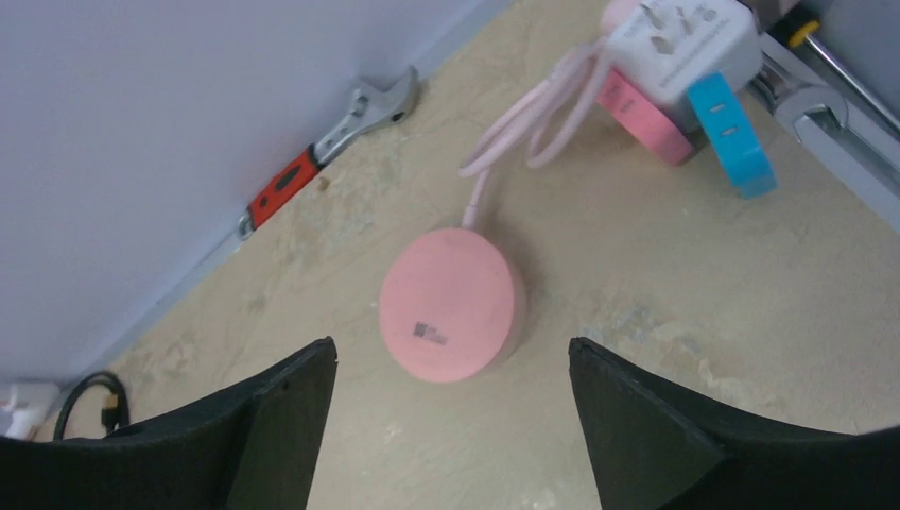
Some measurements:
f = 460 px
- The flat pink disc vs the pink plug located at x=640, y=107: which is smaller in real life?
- The pink plug.
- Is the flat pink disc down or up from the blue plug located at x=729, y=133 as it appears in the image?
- Down.
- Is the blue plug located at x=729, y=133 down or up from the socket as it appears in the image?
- Down.
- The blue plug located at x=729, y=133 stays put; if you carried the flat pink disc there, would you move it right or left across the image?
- Right.
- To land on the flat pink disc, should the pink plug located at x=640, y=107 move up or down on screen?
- Down.
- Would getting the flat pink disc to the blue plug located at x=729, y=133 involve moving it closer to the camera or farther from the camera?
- Closer.
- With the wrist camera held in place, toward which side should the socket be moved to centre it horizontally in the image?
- Left.
